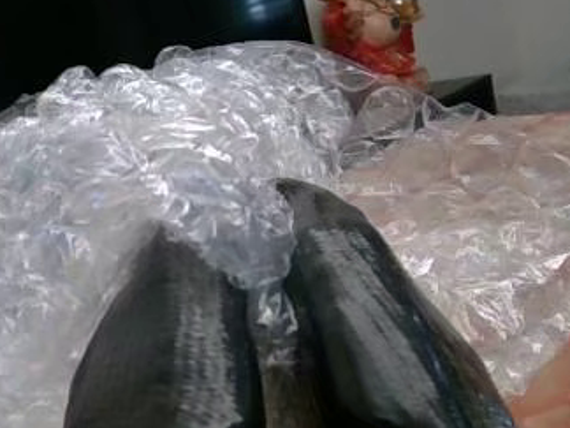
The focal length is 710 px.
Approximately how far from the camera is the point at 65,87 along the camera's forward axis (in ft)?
0.401

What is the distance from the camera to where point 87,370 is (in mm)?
63

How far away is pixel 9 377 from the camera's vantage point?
97 millimetres

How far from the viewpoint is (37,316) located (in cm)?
9.6

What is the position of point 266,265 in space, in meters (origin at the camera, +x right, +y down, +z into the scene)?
(-0.002, 0.005, 0.074)

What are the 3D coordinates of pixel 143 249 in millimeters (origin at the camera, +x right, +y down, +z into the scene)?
(-16, 4, 80)

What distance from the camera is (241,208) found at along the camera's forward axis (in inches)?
3.10

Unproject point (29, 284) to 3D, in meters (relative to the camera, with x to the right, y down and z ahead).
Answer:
(-0.037, 0.010, 0.098)

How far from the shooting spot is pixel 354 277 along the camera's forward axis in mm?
69

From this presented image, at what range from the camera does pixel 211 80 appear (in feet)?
0.393

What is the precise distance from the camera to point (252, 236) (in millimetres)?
76

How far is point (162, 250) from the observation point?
7.4 centimetres
